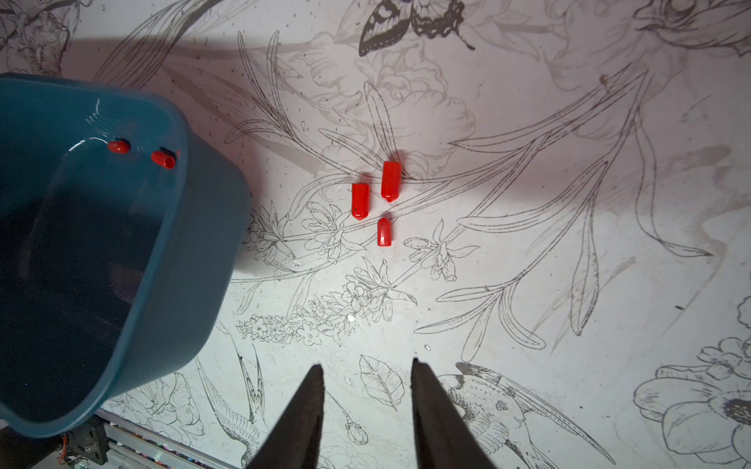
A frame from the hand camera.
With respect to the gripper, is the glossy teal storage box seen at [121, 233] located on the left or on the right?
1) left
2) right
1

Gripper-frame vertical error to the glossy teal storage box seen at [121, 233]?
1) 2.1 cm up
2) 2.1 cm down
2

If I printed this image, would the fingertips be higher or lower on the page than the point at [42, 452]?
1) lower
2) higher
2

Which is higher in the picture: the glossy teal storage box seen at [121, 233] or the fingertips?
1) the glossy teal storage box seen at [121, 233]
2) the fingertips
1

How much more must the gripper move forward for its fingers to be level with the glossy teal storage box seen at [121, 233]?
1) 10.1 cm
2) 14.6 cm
2

